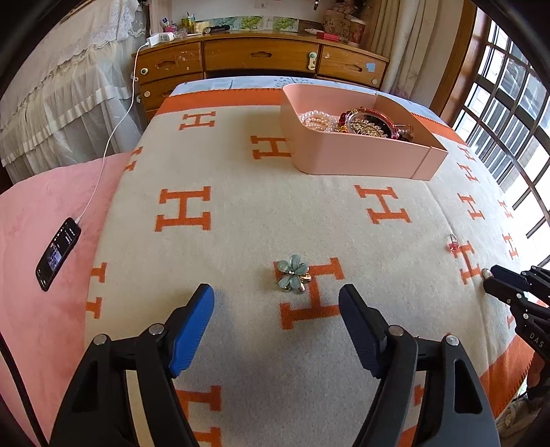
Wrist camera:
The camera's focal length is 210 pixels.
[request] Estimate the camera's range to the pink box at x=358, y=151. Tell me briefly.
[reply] It's about 16.5 cm away.
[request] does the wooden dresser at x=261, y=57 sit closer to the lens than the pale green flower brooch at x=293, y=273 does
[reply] No
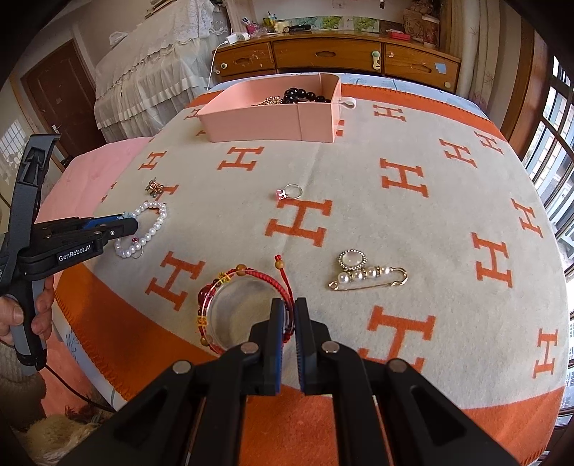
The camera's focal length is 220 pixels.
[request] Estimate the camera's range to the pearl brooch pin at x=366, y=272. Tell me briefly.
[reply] It's about 13.4 cm away.
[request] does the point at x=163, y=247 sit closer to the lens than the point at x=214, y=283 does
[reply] No
